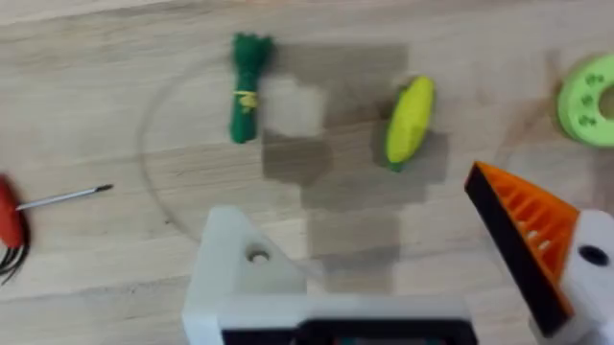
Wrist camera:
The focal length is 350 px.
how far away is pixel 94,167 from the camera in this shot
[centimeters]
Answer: The depth is 36.8 cm.
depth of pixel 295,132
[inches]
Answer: Looks like 14.3 in.
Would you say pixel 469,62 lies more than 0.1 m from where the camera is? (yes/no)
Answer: Yes
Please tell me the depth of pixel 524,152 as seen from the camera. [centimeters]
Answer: About 36.1 cm from the camera.
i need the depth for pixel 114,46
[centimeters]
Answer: 35.7 cm, roughly.
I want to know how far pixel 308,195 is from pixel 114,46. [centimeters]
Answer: Just about 25.1 cm.
